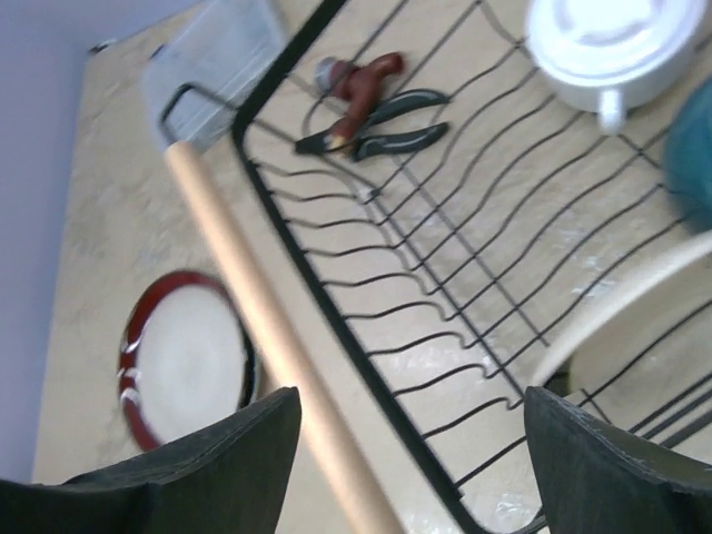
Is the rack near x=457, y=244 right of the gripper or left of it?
right
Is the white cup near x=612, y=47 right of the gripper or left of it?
right
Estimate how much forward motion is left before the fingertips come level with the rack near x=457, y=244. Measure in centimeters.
approximately 23.1 centimeters
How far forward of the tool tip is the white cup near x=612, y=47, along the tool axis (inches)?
approximately 8.8 inches
